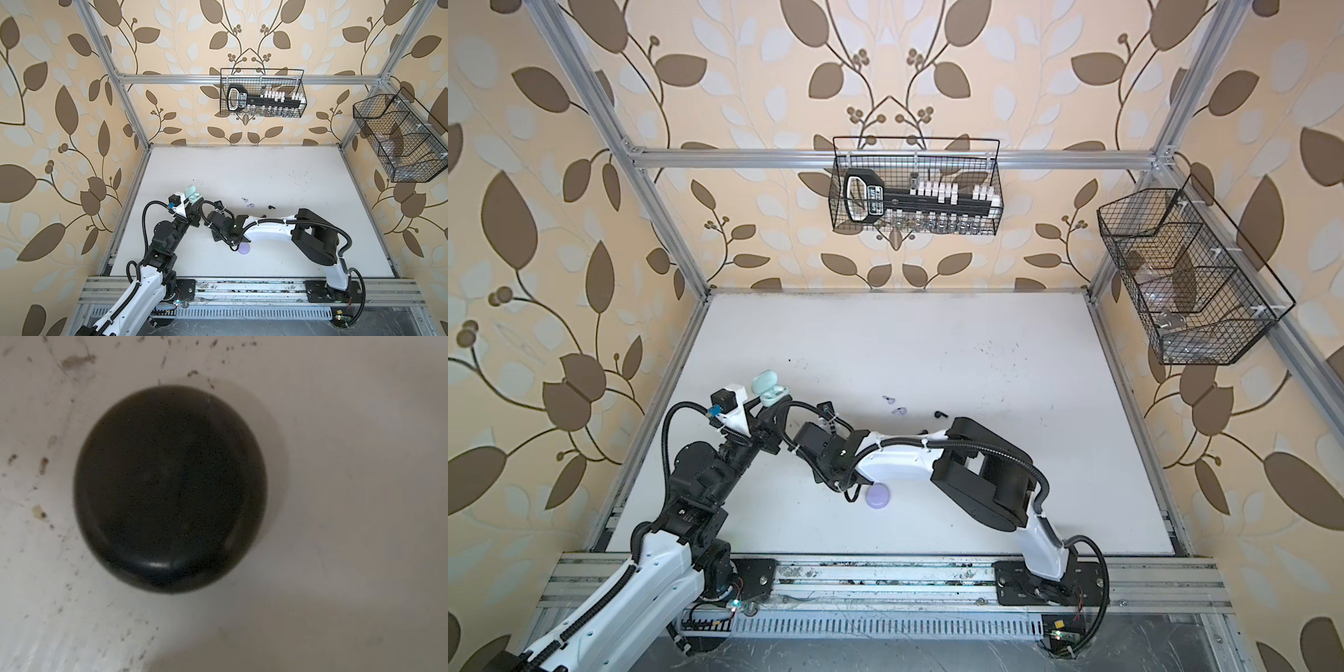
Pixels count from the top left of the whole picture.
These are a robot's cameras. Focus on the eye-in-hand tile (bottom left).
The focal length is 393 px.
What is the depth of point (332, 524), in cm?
10.5
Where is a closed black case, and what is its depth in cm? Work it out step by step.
Location: (168, 490)
Endpoints: (72, 489), (267, 489)
Size in the image = 267 - 72 = 195 px
Real size ≈ 4.8 cm
Depth = focal length × real size / size in the image = 393 × 4.8 / 195 = 9.7 cm
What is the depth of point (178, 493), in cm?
9.2
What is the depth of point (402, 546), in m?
0.102
